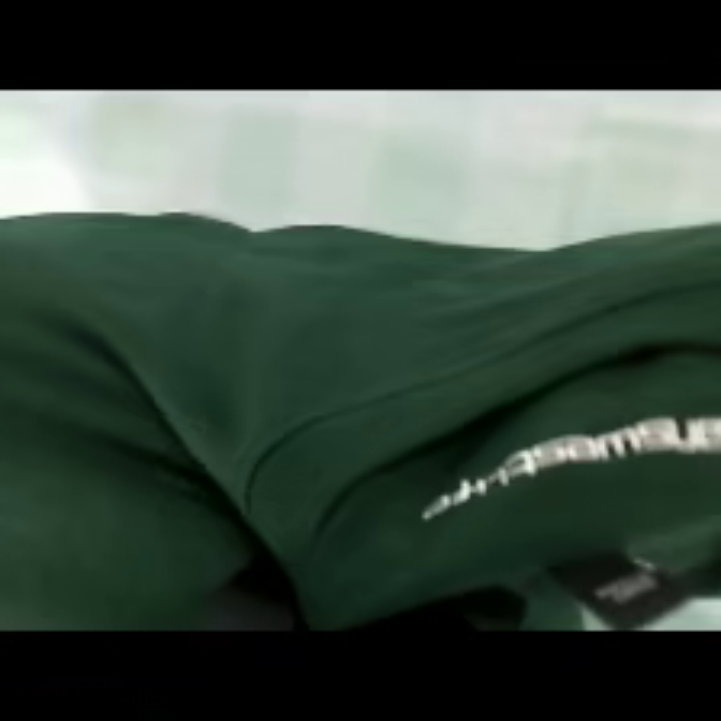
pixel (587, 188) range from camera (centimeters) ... 30
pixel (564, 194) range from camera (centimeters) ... 30
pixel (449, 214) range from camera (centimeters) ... 32
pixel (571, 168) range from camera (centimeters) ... 30
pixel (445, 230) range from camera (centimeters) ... 32
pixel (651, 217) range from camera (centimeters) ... 29
